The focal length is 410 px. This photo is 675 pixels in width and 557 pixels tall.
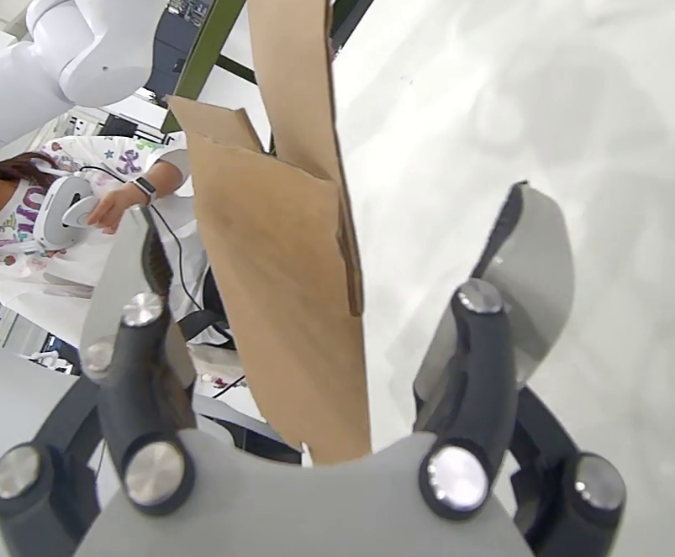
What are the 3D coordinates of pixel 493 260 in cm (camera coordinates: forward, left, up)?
(8.2, -3.1, 0.4)

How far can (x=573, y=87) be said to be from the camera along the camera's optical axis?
225 millimetres

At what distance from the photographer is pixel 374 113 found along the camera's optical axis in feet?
1.412

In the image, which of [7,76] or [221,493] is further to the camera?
[7,76]

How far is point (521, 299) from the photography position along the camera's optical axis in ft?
0.262

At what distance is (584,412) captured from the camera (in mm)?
203

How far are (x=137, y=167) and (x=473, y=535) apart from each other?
0.944m

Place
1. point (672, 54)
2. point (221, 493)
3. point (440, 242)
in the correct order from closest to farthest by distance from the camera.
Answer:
1. point (221, 493)
2. point (672, 54)
3. point (440, 242)

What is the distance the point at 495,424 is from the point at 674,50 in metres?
0.229

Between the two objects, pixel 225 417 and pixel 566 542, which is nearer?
pixel 566 542

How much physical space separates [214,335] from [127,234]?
2.908 feet

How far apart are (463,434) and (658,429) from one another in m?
0.163

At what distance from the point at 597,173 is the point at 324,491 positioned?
22.4 cm

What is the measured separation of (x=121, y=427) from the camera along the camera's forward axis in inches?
2.71

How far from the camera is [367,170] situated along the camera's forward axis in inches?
16.71

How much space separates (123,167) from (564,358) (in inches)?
34.96

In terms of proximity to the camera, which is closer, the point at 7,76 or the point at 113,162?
the point at 7,76

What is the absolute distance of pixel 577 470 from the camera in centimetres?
7.5

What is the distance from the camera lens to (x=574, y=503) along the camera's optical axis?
7.1 cm

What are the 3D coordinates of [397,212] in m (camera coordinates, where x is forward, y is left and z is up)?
(0.366, -0.055, 0.063)

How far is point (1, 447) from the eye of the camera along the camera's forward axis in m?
0.371

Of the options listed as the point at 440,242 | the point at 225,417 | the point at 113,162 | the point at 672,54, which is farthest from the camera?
the point at 113,162

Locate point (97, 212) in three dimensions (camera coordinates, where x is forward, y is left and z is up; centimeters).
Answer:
(74.4, 46.5, 12.6)
